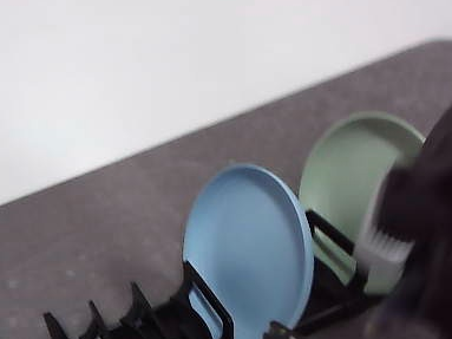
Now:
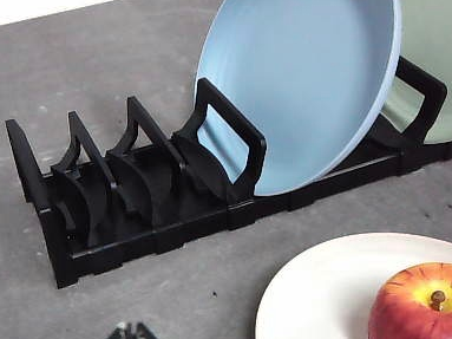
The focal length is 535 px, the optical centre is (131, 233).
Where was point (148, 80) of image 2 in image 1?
[150, 240]
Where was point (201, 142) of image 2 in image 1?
[191, 304]
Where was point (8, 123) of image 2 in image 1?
[45, 316]
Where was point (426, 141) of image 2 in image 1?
[365, 292]
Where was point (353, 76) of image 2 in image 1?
[288, 271]
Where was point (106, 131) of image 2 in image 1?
[120, 293]
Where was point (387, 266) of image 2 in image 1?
out of view
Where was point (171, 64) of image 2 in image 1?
[169, 221]
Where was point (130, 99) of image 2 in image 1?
[132, 286]
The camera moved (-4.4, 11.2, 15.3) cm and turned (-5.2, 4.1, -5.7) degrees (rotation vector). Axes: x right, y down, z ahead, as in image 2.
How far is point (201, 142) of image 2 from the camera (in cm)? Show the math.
Same point in image 1: (191, 304)
Lens distortion: small
Without the rotation = (191, 304) rotated by (5.2, -4.1, 5.7) degrees = (147, 259)
Parallax in y = 259 - 142 = 117 px
Pixels from centre = 259 - 233 = 26 px
Depth = (focal length * move down - pixels from centre * move ahead) / parallax = (535 * 11.2 - 26 * 15.3) / 117 = (5992 - 397.8) / 117 = 5594.2 / 117 = 47.8 cm
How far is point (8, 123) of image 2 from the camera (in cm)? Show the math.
Same point in image 1: (45, 316)
Lens distortion: small
Without the rotation = (45, 316) rotated by (5.2, -4.1, 5.7) degrees = (1, 257)
Parallax in y = 257 - 123 = 134 px
Pixels from centre = 257 - 233 = 24 px
Depth = (focal length * move down - pixels from centre * move ahead) / parallax = (535 * 11.2 - 24 * 15.3) / 134 = (5992 - 367.2) / 134 = 5624.8 / 134 = 42.0 cm
